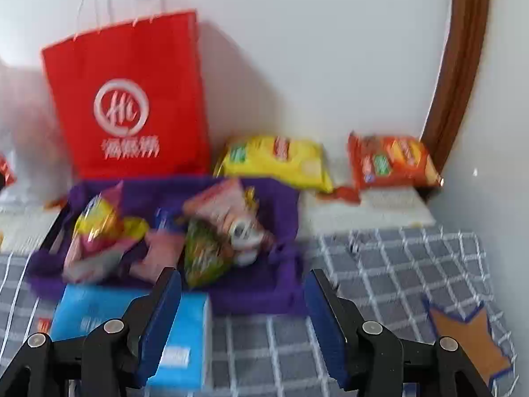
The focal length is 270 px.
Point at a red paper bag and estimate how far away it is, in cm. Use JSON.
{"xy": [127, 89], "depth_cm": 32.1}
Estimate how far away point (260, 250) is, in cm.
30.8
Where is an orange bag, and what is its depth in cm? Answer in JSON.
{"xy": [382, 161], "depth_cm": 44.3}
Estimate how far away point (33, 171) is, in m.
0.361
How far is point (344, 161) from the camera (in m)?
0.516
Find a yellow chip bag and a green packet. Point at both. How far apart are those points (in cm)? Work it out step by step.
Yellow chip bag: at (290, 161), depth ≈ 43.7 cm
Green packet: at (206, 259), depth ≈ 30.2 cm
Gap in the image plane ≈ 17.7 cm
Depth gap = 43.7 − 30.2 = 13.5 cm
Total distance = √(gap in the image plane² + depth gap²) = √(17.7² + 13.5²) = 22.3 cm
